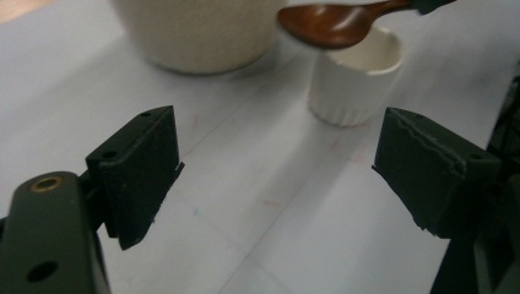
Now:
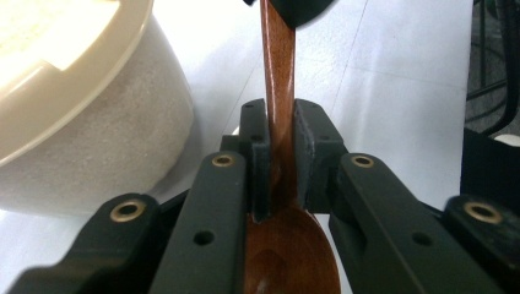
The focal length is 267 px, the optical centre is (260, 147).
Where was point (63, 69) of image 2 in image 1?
out of view
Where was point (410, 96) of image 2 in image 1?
[460, 78]
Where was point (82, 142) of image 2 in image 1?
out of view
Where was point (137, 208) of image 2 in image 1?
on the gripper
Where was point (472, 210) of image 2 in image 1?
on the gripper
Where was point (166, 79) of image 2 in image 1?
out of view
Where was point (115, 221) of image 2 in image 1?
on the gripper
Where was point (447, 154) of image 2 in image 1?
[481, 124]
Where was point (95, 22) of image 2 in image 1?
out of view
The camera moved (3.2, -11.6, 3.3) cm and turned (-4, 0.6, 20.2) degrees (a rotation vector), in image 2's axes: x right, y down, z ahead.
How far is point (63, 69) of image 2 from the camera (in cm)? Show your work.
In image 1: out of view, so can't triangulate
Estimated depth ≈ 10.6 cm
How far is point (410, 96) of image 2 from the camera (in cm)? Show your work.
In image 1: (460, 78)
Lens distortion: small
Corrected for the turn = (460, 78) rotated by (4, -0.6, -20.2) degrees = (421, -8)
Shift in y = -8 - 96 = -104 px
Pixels from centre = -8 - 147 = -155 px
Depth = (focal length · move down - pixels from centre · move ahead) / shift = (267 · (-11.6) - (-155) · 3.3) / (-104) = (-3097.2 - (-511.5)) / (-104) = -2585.7 / (-104) = 24.9 cm
